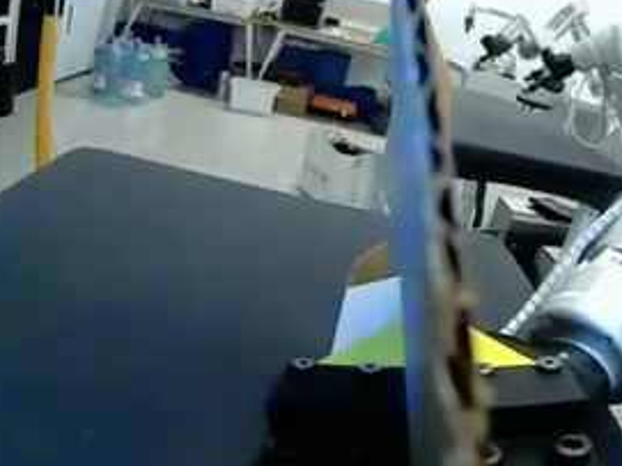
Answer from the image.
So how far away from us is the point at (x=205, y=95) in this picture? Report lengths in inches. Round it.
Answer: 165 inches
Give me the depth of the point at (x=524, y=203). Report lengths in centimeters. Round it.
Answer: 217 centimeters
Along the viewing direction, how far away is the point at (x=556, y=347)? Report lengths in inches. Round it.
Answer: 11 inches
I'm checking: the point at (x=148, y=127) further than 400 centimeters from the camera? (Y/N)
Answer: N
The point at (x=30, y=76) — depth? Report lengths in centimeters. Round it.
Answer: 325 centimeters
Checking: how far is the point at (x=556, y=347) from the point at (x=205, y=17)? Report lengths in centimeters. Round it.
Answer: 436 centimeters
